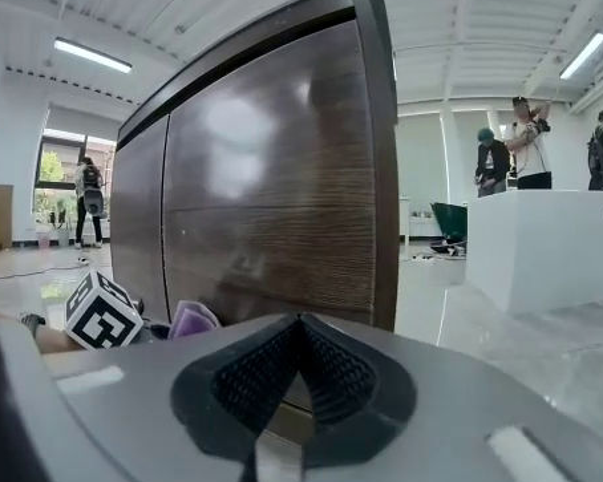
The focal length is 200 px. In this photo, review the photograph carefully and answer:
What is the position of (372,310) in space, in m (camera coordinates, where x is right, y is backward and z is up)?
(0.064, -0.176, -0.064)

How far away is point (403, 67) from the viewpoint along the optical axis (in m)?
2.355

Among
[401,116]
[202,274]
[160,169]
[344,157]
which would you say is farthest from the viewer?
[401,116]

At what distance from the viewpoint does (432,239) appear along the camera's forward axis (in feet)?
11.091

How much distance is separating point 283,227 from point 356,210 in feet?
0.258

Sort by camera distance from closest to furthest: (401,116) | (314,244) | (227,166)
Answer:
1. (314,244)
2. (227,166)
3. (401,116)

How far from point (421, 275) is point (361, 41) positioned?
65.40 inches

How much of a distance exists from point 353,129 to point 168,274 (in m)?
0.384

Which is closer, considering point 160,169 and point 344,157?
point 344,157

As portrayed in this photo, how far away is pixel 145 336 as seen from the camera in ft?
0.713

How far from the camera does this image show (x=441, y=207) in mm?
2716

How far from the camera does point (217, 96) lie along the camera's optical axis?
9.53 inches

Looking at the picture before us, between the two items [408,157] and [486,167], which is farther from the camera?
[408,157]

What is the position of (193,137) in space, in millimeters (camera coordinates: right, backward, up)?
(-176, -274, 163)

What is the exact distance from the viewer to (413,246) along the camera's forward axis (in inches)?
114.02

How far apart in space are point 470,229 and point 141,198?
180.9 centimetres

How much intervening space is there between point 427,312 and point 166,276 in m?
1.075

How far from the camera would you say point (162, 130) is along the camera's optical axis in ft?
1.056

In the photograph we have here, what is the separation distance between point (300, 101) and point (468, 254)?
167.6 cm

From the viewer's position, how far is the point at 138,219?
1.268 feet

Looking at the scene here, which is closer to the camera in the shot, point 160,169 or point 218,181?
point 218,181

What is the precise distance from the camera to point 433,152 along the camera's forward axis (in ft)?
10.863

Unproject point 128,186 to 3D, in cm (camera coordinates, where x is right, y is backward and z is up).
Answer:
(-45.0, -41.2, 12.9)
